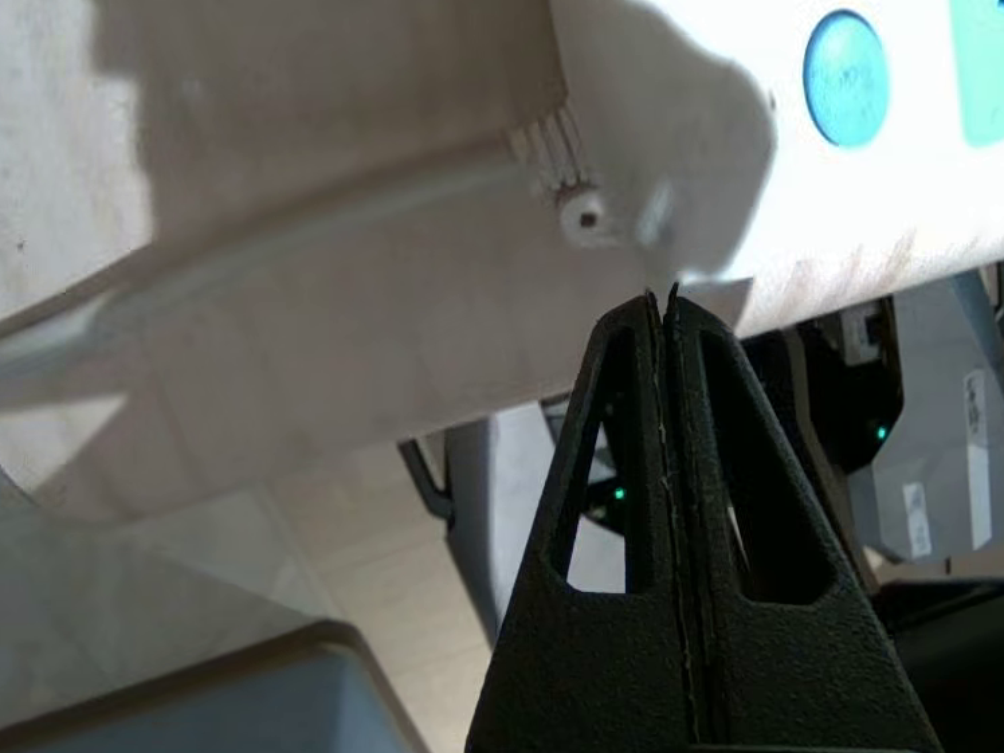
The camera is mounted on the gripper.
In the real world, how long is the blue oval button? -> I'd put the blue oval button at 0.019 meters.
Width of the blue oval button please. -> roughly 0.013 meters
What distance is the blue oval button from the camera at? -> Roughly 0.128 meters from the viewpoint.
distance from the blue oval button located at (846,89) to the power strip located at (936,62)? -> Just about 0.014 meters.
